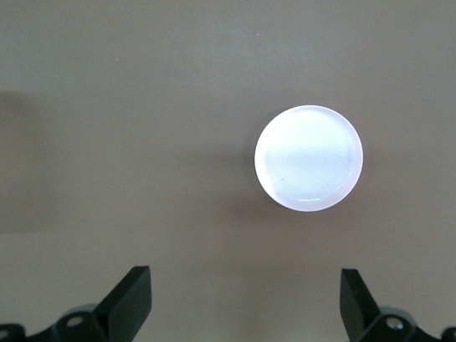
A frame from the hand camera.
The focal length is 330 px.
Looking at the picture, what's the actual width of the white plate? No need to be exact. Reply in plain English.
Answer: The true width of the white plate is 7 inches.
